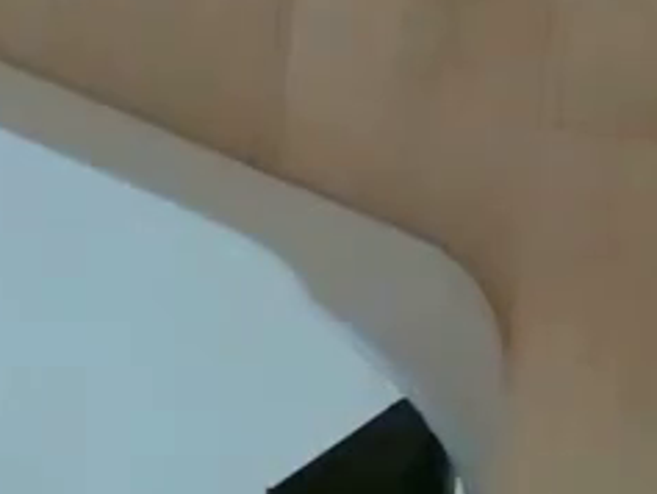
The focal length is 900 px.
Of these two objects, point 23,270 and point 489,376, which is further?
point 23,270

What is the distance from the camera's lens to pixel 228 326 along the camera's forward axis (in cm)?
17.5

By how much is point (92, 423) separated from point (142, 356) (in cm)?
1.9

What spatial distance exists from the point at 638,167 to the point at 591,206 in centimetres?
1.1

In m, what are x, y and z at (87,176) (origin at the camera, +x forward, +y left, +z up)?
(0.178, 0.042, 0.013)

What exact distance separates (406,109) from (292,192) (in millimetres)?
26

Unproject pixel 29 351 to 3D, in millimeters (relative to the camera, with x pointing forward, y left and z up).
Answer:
(193, 57, -20)

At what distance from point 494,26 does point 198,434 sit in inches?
3.79

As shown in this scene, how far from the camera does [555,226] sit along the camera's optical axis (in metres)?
0.16

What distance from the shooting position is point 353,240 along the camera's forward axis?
0.551 ft

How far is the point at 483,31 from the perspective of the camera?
159 mm

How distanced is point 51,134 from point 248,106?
3.6 centimetres

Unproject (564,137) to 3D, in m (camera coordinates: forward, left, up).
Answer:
(0.157, -0.042, 0.020)

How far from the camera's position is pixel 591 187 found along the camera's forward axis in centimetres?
15.6

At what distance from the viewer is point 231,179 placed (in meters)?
0.17

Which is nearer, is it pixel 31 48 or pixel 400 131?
pixel 400 131

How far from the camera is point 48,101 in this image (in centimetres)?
18.5

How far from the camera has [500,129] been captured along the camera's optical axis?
160 mm

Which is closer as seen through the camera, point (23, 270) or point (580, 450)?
point (580, 450)

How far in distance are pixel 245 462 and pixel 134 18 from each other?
0.283 ft

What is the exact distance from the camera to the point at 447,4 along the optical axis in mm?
161
